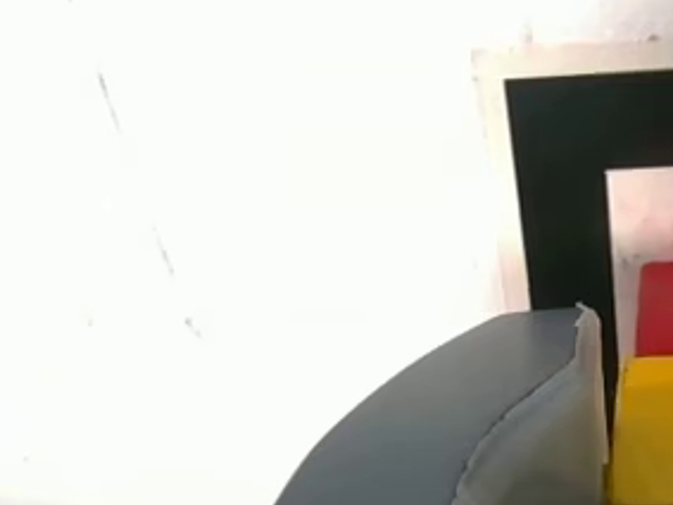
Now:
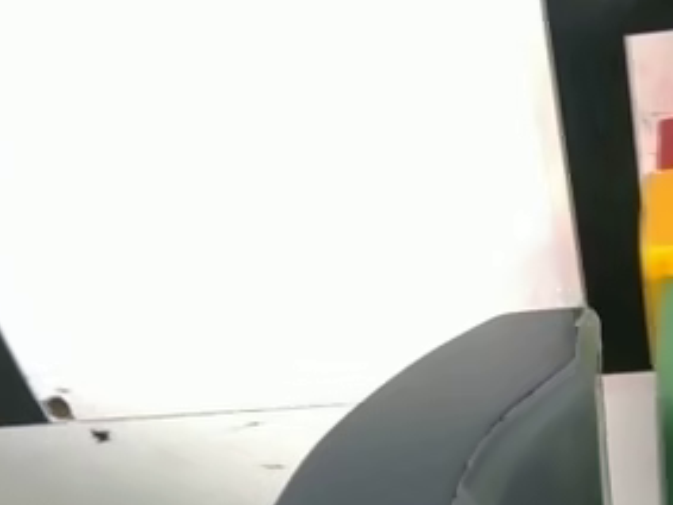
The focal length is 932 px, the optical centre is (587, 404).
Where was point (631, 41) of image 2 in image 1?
[612, 176]
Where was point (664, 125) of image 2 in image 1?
[647, 268]
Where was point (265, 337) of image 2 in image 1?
[183, 465]
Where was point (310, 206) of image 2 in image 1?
[235, 331]
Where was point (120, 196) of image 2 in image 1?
[15, 308]
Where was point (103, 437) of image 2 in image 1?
out of view
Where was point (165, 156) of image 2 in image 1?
[67, 268]
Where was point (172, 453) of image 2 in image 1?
out of view
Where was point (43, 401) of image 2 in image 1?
out of view
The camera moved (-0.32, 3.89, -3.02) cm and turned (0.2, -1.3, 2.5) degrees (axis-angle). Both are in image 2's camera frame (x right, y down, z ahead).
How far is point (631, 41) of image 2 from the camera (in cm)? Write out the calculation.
In image 1: (612, 176)
Lens distortion: small
Without the rotation = (612, 176) rotated by (-0.2, 1.3, -2.5) degrees = (623, 178)
Disparity in y = 178 − 41 = 137 px
Pixels from centre = 178 − 404 = -226 px
Depth = (focal length × move down − pixels from centre × move ahead) / disparity = (932 × 3.89 − (-226) × (-3.02)) / 137 = (3625.48 − 682.52) / 137 = 2942.96 / 137 = 21.5 cm
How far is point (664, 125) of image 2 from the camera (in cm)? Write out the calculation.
In image 1: (647, 268)
Lens distortion: small
Without the rotation = (647, 268) rotated by (-0.2, 1.3, -2.5) degrees = (662, 268)
Disparity in y = 268 − 125 = 143 px
Pixels from centre = 268 − 404 = -136 px
Depth = (focal length × move down − pixels from centre × move ahead) / disparity = (932 × 3.89 − (-136) × (-3.02)) / 143 = (3625.48 − 410.72) / 143 = 3214.76 / 143 = 22.5 cm
